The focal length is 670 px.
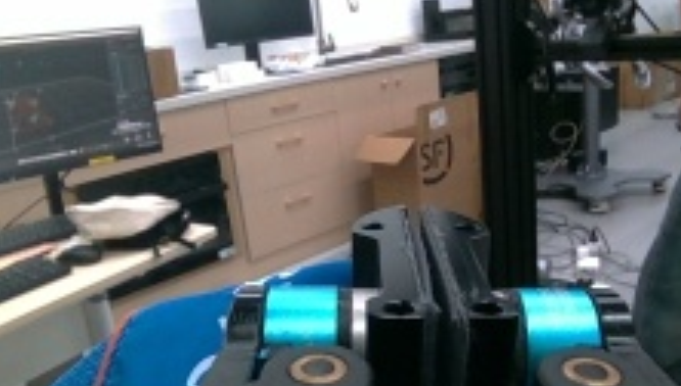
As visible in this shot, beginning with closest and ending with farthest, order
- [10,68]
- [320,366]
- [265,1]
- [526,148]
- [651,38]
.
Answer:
[320,366] < [651,38] < [526,148] < [10,68] < [265,1]

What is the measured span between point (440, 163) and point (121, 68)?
1667 mm

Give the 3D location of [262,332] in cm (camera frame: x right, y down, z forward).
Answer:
(-1.0, 1.8, 8.7)

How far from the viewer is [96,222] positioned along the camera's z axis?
1429 millimetres

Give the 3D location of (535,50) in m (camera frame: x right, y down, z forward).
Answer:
(0.368, -0.268, 1.267)

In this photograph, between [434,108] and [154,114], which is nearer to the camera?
[154,114]

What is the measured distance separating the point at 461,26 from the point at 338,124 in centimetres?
152.6

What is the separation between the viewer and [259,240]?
2.926 meters

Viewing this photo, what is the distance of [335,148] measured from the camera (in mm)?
3154

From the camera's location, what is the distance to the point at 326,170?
3130mm

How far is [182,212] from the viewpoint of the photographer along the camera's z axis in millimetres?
1573

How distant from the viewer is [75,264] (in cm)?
140.5

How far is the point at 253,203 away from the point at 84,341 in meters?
1.197

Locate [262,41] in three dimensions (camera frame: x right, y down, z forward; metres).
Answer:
(-0.374, -0.727, 3.251)

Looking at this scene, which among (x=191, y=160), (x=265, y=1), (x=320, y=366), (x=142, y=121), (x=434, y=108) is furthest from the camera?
(x=265, y=1)

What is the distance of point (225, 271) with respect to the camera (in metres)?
2.847

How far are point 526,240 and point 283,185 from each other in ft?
5.700

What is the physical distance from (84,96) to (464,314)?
5.645ft

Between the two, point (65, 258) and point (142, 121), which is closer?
point (65, 258)

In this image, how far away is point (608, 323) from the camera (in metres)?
0.085

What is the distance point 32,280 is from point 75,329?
0.480 meters

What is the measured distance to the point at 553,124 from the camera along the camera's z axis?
3732 mm

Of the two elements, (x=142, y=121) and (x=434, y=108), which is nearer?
(x=142, y=121)
